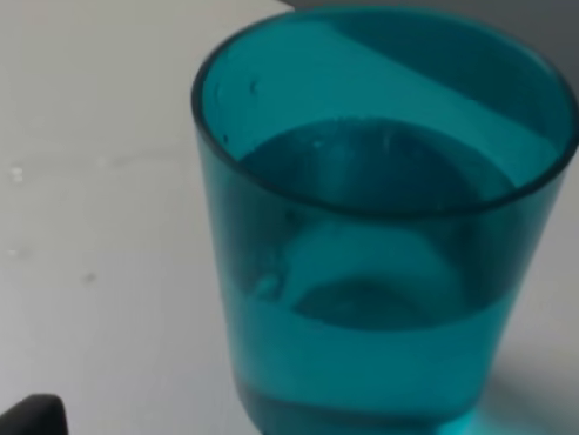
[INFO] the spot at pixel 542,41 distance from lens: 41.3 cm.
[INFO] depth to the spot at pixel 60,22: 33.7 cm.
[INFO] viewer distance to the spot at pixel 2,114: 29.1 cm.
[INFO] more distant of the spot at pixel 95,289 / the spot at pixel 120,51: The spot at pixel 120,51.
[INFO] range to the spot at pixel 203,105: 13.4 cm.
[INFO] the spot at pixel 65,149 camera depth: 27.8 cm.
